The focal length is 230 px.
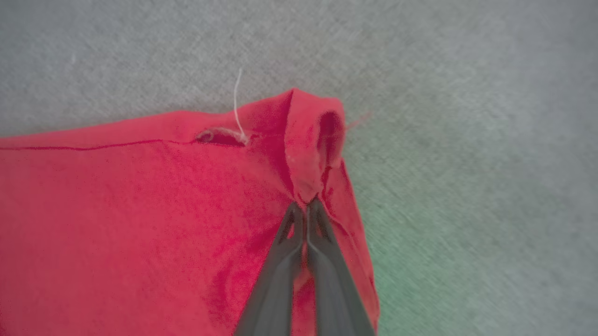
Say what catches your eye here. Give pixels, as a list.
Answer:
- loose white thread [243, 137]

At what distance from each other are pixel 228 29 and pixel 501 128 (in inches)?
5.68

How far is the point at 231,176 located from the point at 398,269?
0.097 m

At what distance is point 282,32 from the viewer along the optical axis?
0.109 metres

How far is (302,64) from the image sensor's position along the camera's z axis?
11.0cm

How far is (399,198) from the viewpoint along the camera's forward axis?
0.115m

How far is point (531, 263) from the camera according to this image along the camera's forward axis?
0.121 m

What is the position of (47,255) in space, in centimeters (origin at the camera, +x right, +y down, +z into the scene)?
(-12.8, 4.5, 11.2)

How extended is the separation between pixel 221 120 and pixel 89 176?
0.237 feet

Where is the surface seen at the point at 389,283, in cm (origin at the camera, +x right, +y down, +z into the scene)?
(4.7, 6.1, 11.9)

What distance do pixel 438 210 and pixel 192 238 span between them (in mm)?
123

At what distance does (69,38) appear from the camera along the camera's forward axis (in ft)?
0.353

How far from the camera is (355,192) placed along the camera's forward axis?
0.375ft

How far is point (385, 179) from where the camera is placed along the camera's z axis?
0.114 meters

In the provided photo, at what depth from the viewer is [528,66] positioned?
11.6 centimetres
